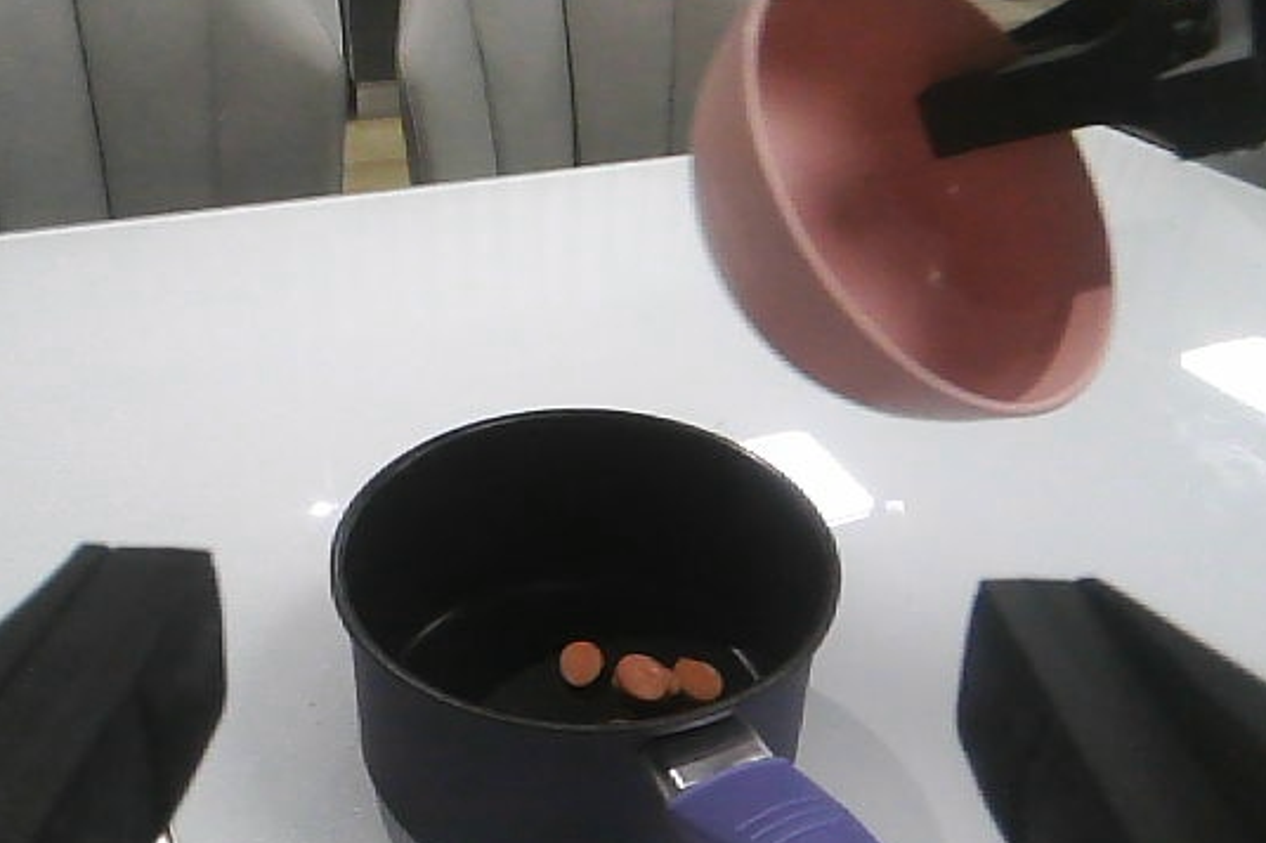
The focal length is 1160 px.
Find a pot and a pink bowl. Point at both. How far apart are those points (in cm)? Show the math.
Pot: at (539, 530), depth ≈ 46.9 cm
Pink bowl: at (934, 286), depth ≈ 34.7 cm
Gap in the image plane ≈ 15.4 cm
Depth gap = 46.9 - 34.7 = 12.2 cm
Straight-line distance = √(gap in the image plane² + depth gap²) = √(15.4² + 12.2²) = 19.6 cm
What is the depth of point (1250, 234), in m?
0.861
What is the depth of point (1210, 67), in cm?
27.3
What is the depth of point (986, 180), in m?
0.342
